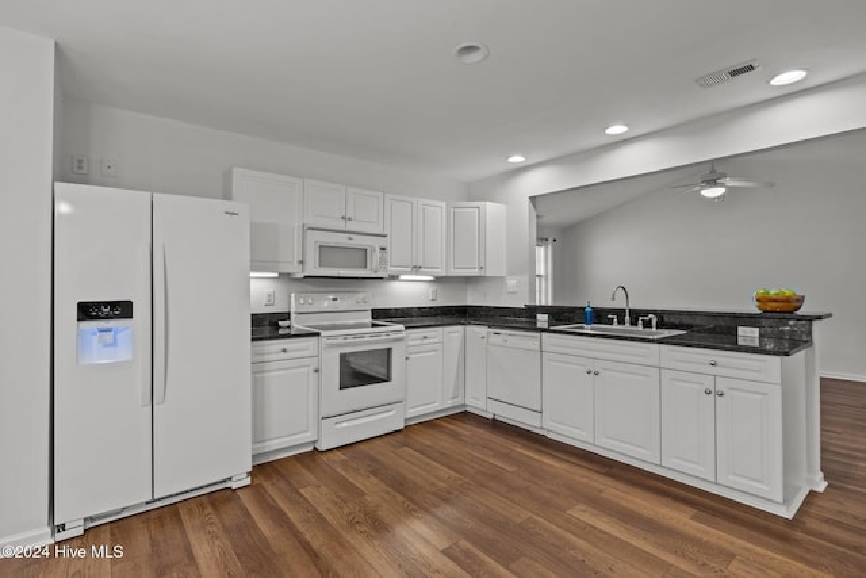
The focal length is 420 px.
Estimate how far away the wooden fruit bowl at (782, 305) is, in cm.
265.0
